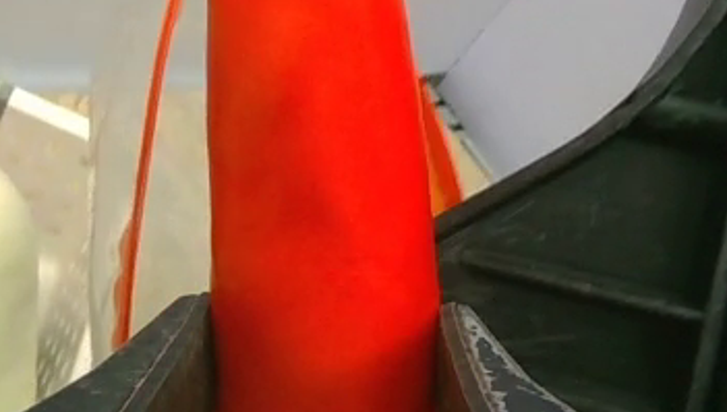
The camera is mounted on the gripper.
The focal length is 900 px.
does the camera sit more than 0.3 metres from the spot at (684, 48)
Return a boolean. False
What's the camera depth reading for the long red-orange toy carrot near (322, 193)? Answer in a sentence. I'd say 0.120 metres.
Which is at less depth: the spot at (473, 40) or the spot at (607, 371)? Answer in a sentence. I'd say the spot at (607, 371).
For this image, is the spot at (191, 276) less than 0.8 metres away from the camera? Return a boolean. True
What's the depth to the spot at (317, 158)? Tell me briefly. About 0.119 metres.
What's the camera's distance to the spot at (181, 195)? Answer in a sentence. It's about 0.528 metres away.
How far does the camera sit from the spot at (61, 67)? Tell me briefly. Somewhere near 0.539 metres.
